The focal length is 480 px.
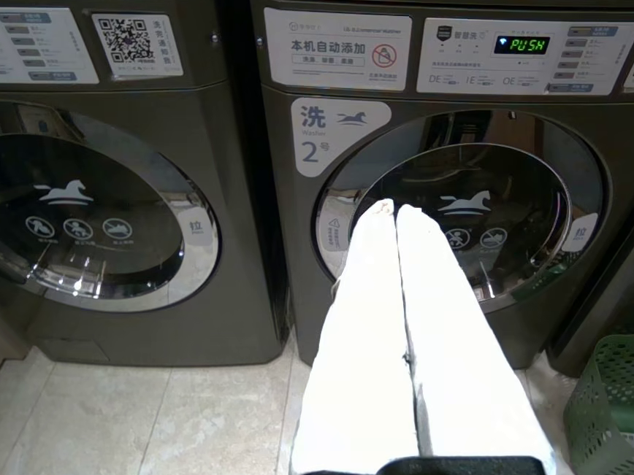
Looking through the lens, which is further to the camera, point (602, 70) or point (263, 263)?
point (263, 263)

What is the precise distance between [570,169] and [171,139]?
0.66 meters

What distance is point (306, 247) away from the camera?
975mm

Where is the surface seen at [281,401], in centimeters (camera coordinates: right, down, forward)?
(-9.4, 44.2, 129.6)

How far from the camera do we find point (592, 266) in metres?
0.99

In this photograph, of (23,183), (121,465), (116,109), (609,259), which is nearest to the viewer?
(116,109)

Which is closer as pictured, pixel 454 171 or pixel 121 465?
pixel 454 171

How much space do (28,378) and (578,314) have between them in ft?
4.87

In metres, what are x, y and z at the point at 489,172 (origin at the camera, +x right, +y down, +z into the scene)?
(0.295, -0.111, 0.811)

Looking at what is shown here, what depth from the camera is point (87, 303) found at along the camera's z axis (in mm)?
1121

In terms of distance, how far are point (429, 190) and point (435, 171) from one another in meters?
0.04

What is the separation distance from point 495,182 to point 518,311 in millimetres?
413

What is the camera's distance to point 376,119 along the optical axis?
731 millimetres

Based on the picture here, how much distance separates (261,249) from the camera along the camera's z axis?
1053 mm

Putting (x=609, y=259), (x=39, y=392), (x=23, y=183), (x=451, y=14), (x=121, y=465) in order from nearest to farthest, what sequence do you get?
(x=451, y=14), (x=23, y=183), (x=609, y=259), (x=121, y=465), (x=39, y=392)

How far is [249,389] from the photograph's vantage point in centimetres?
132.5

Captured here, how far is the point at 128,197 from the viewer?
0.91 metres

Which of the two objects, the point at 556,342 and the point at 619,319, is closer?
the point at 619,319

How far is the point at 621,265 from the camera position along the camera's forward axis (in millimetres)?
976

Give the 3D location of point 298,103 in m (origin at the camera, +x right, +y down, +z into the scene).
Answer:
(-0.026, -0.198, 0.728)

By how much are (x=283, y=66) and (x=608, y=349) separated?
95.7 cm

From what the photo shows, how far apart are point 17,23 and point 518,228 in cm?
85.1

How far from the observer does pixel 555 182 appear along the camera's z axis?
2.670ft
